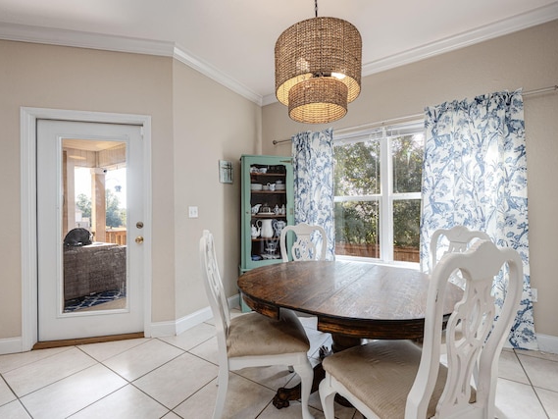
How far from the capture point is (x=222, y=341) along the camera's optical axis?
57.9 inches

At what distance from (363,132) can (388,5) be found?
1227 mm

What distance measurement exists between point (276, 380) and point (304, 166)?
2.30 meters

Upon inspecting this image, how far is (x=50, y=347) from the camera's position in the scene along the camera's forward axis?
2.38 m

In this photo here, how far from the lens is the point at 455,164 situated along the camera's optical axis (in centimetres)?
250

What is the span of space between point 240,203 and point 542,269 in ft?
9.87

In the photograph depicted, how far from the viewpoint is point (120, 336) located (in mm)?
2567

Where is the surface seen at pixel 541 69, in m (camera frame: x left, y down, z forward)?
(-2.16, -1.15, 2.24)

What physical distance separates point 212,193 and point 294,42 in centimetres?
194

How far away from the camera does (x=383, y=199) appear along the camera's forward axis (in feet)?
9.99

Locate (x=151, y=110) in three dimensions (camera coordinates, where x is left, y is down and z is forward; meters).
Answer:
(1.24, -0.96, 2.63)

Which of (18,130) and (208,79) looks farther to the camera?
(208,79)

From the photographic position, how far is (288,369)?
2031mm

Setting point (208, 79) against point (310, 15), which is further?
point (208, 79)

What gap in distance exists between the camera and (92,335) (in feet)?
8.34

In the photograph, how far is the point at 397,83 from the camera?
2891 millimetres

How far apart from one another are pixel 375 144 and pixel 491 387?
8.33ft

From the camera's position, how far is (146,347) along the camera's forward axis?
2.39 meters

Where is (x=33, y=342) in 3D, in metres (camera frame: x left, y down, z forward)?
(2.16, 1.18, 2.39)

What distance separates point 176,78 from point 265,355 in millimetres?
2637
